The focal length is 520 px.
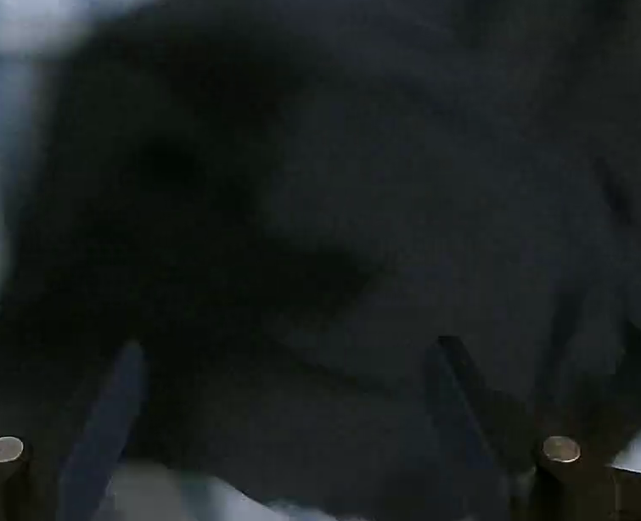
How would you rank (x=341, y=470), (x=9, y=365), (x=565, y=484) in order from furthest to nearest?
(x=341, y=470) > (x=9, y=365) > (x=565, y=484)

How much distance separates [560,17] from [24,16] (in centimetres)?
26.5

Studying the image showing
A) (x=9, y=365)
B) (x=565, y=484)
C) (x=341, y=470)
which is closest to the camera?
(x=565, y=484)

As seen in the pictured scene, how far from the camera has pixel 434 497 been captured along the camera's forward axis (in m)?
0.26

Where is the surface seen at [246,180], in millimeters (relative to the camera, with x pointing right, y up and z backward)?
(-29, 31, -201)

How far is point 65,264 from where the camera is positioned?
0.17m

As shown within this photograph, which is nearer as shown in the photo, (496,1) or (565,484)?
(565,484)

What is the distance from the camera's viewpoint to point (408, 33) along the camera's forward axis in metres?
0.22

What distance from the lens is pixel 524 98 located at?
0.25 m

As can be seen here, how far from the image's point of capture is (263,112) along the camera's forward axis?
0.20 metres

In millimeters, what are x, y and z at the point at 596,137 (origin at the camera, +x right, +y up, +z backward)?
(169, 70, -281)

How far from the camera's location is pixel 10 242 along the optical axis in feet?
0.53

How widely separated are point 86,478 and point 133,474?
12.6 cm

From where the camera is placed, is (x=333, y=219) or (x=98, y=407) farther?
(x=333, y=219)

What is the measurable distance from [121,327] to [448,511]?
0.21m

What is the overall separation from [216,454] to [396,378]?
3.46 inches

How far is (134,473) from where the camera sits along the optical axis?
0.19 metres

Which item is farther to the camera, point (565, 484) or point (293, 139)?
point (293, 139)

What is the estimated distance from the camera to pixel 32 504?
0.213 feet

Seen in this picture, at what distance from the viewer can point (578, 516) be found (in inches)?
2.49

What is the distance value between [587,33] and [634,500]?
275 millimetres

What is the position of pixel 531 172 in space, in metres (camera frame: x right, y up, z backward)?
(0.113, 0.044, -0.260)

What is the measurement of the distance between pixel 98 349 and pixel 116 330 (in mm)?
10
